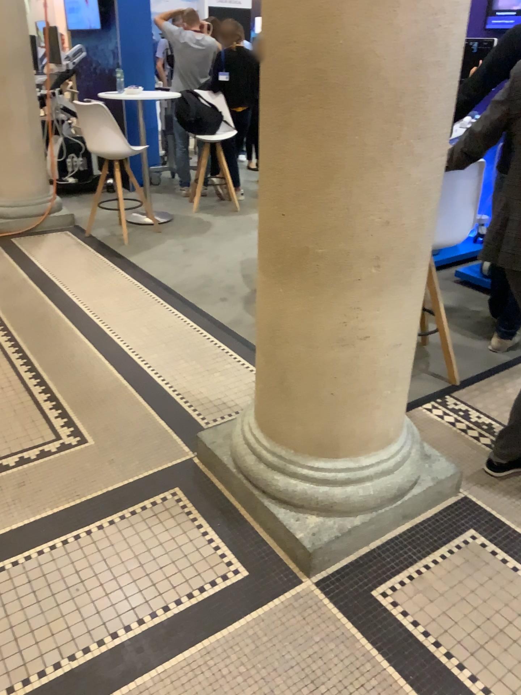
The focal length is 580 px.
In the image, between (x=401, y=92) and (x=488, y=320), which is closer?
(x=401, y=92)

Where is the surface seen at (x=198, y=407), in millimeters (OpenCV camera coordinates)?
(-288, 280, 2631)

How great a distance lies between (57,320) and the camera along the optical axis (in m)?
3.45

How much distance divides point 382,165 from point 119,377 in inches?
71.6

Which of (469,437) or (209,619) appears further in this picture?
(469,437)

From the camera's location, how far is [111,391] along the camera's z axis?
2.74 metres

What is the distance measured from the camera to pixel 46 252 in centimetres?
459

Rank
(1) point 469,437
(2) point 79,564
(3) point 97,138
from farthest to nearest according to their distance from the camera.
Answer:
1. (3) point 97,138
2. (1) point 469,437
3. (2) point 79,564

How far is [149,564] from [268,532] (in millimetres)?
399

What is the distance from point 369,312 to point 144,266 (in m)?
2.95

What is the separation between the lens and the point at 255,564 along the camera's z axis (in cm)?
184

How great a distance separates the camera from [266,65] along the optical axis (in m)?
1.47

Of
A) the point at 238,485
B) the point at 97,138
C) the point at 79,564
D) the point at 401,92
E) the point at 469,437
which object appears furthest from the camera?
the point at 97,138

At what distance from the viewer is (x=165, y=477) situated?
7.23ft

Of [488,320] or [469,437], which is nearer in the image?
[469,437]

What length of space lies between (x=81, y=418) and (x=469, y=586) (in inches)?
65.6

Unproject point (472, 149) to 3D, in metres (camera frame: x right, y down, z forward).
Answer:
(0.72, -0.67, 2.00)

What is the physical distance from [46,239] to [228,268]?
173cm

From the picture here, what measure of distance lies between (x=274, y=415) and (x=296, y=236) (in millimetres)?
627

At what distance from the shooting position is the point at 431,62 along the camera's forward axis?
1.40 meters

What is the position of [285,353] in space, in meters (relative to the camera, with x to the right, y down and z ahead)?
(0.07, 0.02, 1.79)

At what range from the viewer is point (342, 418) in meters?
1.82

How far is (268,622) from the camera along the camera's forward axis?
1.65 m
